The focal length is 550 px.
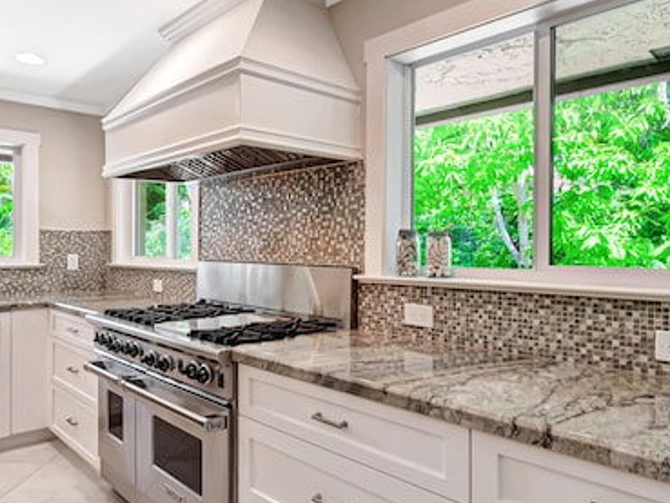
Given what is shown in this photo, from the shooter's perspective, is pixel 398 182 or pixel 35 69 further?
pixel 35 69

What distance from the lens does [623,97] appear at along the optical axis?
1840 millimetres

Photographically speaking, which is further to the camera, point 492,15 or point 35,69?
point 35,69

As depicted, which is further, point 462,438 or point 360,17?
point 360,17

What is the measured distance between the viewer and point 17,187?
381 centimetres

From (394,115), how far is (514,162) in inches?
20.7

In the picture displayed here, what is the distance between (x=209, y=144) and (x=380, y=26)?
87cm

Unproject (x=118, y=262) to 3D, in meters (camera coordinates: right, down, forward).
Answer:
(-1.68, 0.08, 4.10)

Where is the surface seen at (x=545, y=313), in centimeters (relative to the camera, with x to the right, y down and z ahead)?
(66, 19, 180)

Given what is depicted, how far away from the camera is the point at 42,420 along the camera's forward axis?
3349 mm

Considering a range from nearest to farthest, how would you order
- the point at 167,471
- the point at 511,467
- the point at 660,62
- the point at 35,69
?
the point at 511,467
the point at 660,62
the point at 167,471
the point at 35,69

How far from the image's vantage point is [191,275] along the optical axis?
3323mm

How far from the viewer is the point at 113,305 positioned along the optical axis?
307 cm

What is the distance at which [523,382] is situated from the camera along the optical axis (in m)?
1.48

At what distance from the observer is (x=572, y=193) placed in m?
1.94

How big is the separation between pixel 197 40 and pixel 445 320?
164cm

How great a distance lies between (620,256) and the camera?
6.01ft

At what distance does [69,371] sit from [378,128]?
2.26 metres

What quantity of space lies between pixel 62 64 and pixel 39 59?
141mm

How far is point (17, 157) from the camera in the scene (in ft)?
12.5

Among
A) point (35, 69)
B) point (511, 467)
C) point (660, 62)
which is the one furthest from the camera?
point (35, 69)

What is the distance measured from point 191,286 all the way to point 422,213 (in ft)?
5.35

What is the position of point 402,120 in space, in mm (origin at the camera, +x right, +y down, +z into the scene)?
(277, -558, 2347)
